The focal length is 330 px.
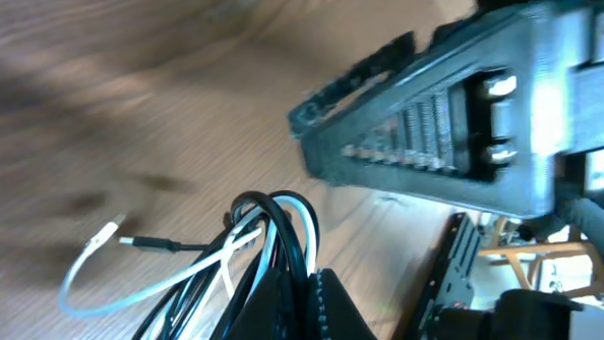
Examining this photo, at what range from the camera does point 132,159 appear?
26.9 cm

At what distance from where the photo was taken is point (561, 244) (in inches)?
65.34

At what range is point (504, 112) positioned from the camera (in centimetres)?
10.0

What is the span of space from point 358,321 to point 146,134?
266mm

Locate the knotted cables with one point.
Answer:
(264, 239)

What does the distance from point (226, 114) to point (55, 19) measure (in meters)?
0.15

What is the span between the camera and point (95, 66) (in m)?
0.27

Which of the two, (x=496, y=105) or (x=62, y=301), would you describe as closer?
(x=496, y=105)

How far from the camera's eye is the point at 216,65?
33.9 cm

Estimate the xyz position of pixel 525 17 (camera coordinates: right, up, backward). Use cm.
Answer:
(6.2, 4.2, -9.0)

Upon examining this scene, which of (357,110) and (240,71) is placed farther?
(240,71)

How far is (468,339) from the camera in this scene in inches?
14.24

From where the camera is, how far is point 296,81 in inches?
15.86

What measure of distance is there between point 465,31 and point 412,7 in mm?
634

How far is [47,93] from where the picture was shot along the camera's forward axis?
243mm

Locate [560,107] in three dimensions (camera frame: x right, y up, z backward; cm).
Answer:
(7.8, 1.9, -9.8)
